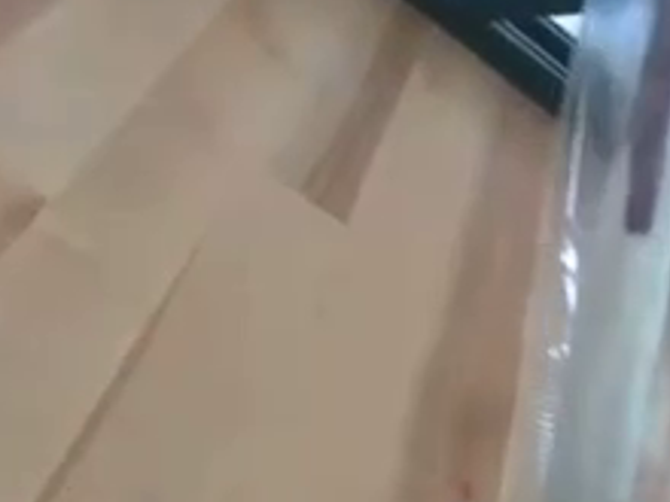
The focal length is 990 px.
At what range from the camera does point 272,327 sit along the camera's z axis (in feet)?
1.118

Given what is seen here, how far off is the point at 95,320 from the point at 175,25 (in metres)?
0.166

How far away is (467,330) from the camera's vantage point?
0.400 meters

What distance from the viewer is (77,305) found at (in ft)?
0.997

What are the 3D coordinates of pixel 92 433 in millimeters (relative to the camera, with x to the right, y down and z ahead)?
(-64, 50, 277)

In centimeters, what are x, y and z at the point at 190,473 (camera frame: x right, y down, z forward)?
(-4.0, 6.3, 28.5)

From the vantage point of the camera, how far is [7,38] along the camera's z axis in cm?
36.8

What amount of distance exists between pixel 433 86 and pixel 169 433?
28.7 centimetres

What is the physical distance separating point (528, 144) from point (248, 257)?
23.6 centimetres

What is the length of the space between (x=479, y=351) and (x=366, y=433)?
3.24 inches

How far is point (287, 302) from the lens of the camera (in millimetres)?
353

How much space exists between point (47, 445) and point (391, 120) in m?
0.256

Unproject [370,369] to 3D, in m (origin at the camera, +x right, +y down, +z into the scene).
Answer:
(0.013, 0.042, 0.353)

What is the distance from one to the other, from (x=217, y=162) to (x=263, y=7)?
0.400 ft

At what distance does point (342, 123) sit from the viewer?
45.0 cm

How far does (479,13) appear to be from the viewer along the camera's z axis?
56.7 cm

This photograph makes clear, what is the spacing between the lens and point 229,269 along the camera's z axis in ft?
1.147

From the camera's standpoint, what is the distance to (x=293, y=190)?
39.8 cm
